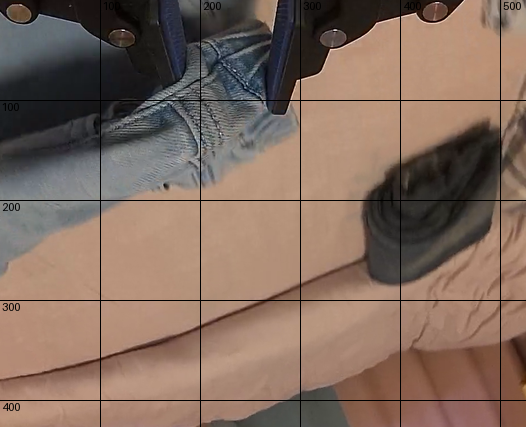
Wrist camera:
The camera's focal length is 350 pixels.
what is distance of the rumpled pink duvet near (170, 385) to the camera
Estimated at 533 millimeters.
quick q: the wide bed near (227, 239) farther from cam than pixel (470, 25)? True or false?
True
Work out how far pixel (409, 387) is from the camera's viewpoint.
Close to 1120 millimeters.
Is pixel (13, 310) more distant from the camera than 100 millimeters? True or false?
True
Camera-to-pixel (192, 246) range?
I'd estimate 354 millimeters.
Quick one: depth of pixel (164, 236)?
Around 321 millimeters.
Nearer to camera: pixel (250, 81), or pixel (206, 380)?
Pixel (250, 81) is closer.
